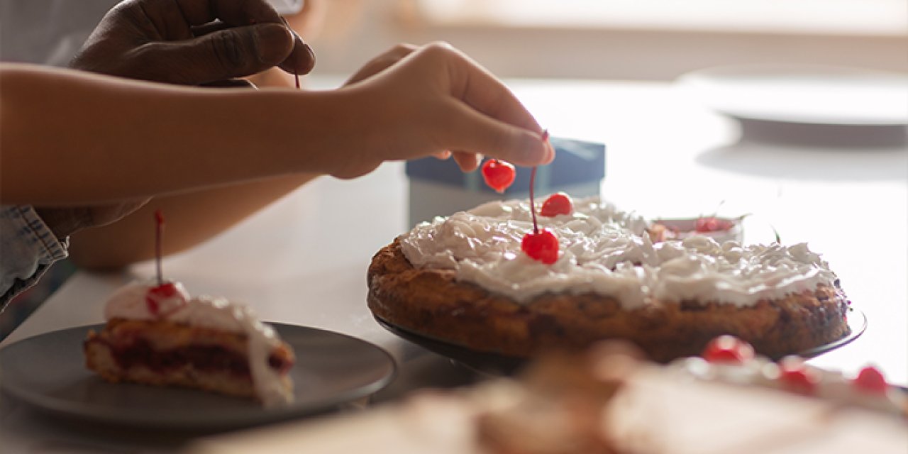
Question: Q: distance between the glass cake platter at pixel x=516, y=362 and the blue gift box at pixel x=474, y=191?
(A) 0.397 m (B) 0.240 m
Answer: A

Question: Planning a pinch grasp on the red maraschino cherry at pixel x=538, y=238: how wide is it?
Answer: 0.016 m

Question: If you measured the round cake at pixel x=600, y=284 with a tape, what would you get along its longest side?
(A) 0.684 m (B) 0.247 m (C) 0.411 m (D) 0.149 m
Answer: B

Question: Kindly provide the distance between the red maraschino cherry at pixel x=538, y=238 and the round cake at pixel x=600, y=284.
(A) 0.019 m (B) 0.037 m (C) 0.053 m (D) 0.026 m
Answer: C

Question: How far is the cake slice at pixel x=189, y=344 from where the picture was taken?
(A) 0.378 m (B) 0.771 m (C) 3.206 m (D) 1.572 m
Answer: B

